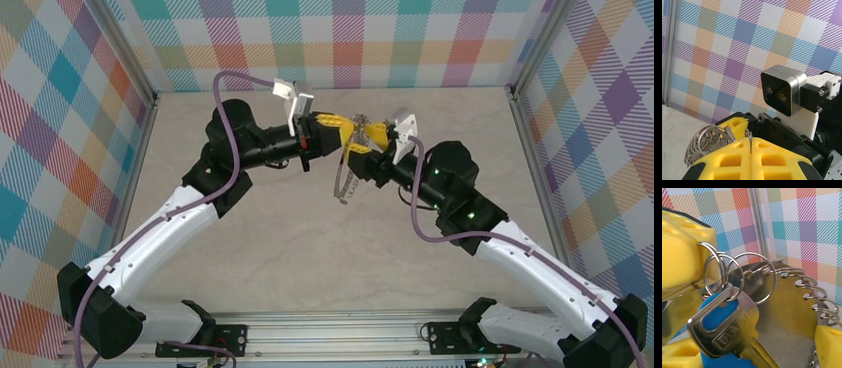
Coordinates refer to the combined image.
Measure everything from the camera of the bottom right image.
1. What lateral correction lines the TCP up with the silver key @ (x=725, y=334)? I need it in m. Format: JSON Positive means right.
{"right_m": -0.020}
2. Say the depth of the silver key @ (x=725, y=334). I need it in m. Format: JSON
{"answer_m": 0.062}
